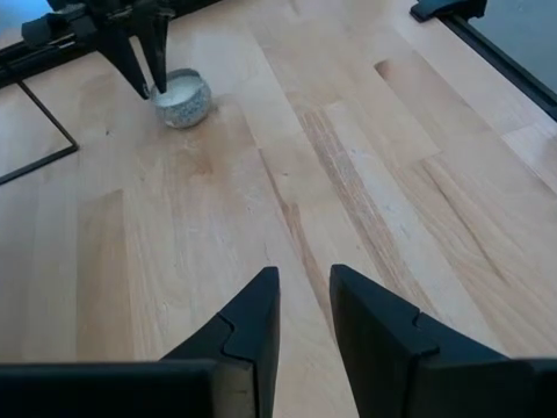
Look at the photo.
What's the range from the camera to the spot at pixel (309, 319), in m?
0.260 metres.
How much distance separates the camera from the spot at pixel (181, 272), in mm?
301 millimetres.
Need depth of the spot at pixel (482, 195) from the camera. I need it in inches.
11.3 inches.
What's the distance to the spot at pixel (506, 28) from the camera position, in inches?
15.2 inches.
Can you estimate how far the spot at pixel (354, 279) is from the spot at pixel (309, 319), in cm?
17.7 centimetres.
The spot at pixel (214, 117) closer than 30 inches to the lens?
Yep.
